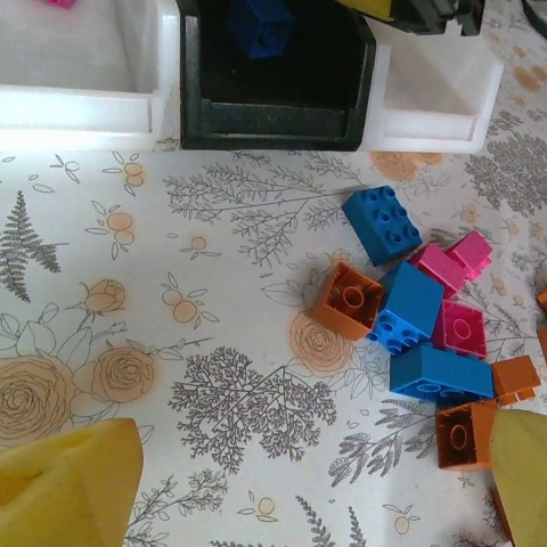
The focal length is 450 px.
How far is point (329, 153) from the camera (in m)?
0.328
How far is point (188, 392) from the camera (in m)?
0.214
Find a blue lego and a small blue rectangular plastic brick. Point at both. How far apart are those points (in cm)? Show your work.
Blue lego: at (261, 25), depth ≈ 31.4 cm
Small blue rectangular plastic brick: at (385, 230), depth ≈ 28.8 cm
Gap across the image ≈ 17.0 cm
Depth gap = 31.4 − 28.8 = 2.6 cm
Straight-line distance = √(gap across the image² + depth gap²) = √(17.0² + 2.6²) = 17.2 cm
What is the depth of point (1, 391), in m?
0.184
